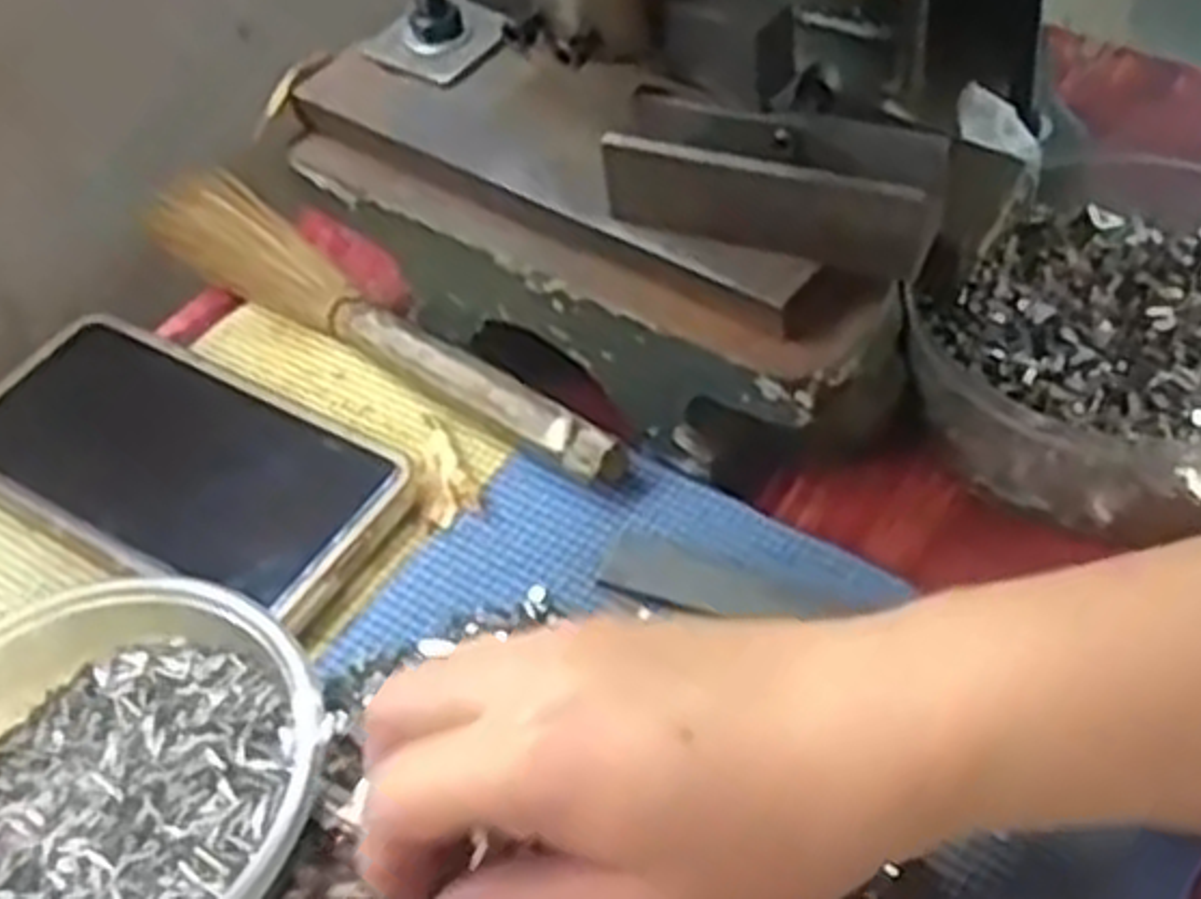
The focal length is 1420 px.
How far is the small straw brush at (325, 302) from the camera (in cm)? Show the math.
Opposite edges: (174, 182), (615, 482)
Physical size across the view ≈ 18.3 cm
Size in pixels = sqrt((615 - 174)^2 + (482 - 182)^2) = 533 px
Depth = focal length * physical size / size in pixels = 1420 * 18.3 / 533 = 48.8 cm
